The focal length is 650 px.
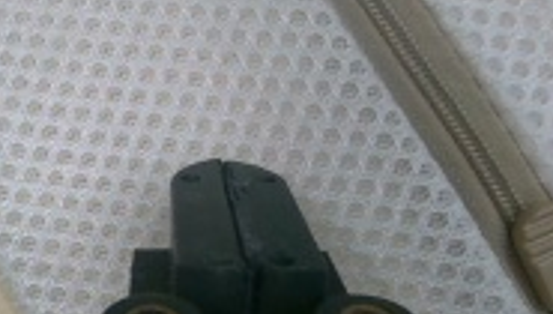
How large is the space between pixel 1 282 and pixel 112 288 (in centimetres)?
2.0

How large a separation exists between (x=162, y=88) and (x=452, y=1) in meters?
0.051

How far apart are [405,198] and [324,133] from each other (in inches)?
0.67

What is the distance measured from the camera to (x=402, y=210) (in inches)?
4.39

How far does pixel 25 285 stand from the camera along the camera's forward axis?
10.6 cm

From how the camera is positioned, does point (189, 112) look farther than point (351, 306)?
Yes

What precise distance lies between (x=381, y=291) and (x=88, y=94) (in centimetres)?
6.0

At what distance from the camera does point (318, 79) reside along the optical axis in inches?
4.48

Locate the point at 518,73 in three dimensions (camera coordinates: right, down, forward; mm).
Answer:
(39, -14, 115)

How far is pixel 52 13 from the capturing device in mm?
114

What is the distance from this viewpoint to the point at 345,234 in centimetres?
11.0

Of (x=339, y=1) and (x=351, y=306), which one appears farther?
(x=339, y=1)

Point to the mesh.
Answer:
[103,10]

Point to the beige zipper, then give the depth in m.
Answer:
(402, 43), 0.115 m

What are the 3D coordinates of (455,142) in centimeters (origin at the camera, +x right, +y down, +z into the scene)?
(2.9, -0.2, 11.3)

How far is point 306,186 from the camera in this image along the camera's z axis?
4.36 inches

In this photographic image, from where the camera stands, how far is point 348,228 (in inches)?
4.34

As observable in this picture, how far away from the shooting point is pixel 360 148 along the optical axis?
113 mm
